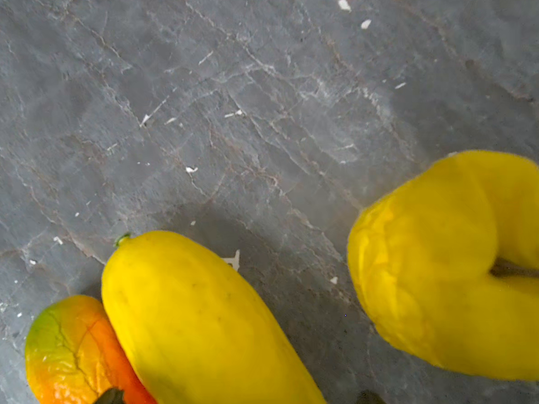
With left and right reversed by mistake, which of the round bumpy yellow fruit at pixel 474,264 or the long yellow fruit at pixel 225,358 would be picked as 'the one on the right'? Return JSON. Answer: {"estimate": "the long yellow fruit"}
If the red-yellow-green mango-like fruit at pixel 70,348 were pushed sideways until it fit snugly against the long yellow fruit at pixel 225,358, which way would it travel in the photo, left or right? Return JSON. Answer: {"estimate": "right"}
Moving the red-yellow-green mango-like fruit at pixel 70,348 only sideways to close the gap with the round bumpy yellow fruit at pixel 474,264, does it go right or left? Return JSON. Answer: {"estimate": "right"}
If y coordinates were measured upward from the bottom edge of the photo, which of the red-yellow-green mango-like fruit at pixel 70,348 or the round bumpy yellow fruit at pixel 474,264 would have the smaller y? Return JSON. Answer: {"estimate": "the red-yellow-green mango-like fruit"}
